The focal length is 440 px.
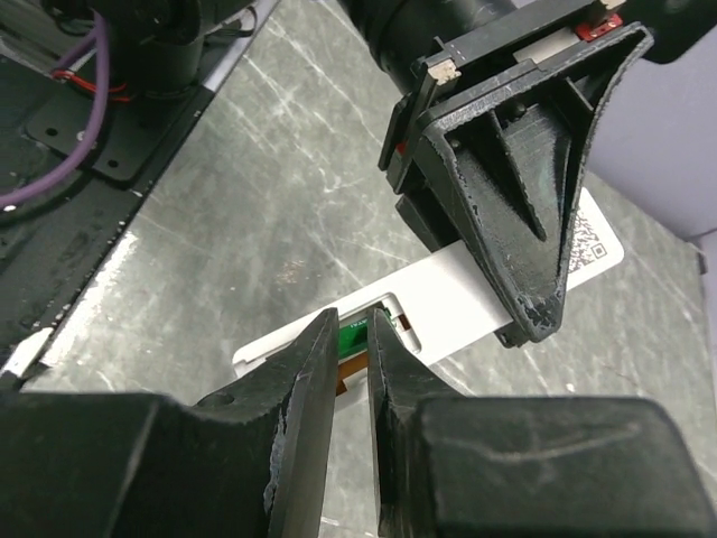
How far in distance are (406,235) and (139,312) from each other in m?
0.235

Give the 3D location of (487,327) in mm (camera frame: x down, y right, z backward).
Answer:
(22, 43, -157)

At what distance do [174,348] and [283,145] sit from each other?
0.194 m

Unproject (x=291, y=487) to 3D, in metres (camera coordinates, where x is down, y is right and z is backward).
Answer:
(0.034, -0.012, -0.068)

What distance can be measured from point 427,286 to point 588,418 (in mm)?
124

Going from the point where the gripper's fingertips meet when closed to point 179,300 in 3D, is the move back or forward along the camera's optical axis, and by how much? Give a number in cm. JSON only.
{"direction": "forward", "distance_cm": 15.2}

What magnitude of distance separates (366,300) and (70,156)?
24.3 cm

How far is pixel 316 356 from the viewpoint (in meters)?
0.101

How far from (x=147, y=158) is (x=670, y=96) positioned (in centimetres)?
60.0

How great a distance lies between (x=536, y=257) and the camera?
0.155 meters

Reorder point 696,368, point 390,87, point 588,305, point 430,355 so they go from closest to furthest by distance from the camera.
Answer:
point 430,355 → point 390,87 → point 588,305 → point 696,368

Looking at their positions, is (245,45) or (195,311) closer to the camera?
(195,311)

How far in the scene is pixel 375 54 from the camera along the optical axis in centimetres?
19.5

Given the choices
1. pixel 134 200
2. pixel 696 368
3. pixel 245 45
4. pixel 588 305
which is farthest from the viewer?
pixel 696 368

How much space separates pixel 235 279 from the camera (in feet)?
1.068

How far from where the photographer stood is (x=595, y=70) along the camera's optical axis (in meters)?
0.167

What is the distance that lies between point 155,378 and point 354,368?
185 mm

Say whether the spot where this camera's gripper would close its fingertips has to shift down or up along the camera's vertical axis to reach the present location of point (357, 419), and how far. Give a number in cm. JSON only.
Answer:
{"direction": "down", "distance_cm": 9.8}

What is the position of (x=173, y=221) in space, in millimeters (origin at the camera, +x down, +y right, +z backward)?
(-32, -140, -318)

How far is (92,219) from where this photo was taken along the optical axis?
291 mm

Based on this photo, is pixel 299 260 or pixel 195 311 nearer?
pixel 195 311

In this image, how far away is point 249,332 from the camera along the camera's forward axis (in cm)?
31.8

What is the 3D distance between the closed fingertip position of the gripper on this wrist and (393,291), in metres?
0.019

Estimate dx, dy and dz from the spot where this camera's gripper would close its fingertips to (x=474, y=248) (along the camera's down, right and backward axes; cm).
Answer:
(-2.5, 4.3, -0.5)

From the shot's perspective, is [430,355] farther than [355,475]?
No

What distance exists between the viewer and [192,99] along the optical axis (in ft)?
1.157

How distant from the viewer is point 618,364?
0.509 meters
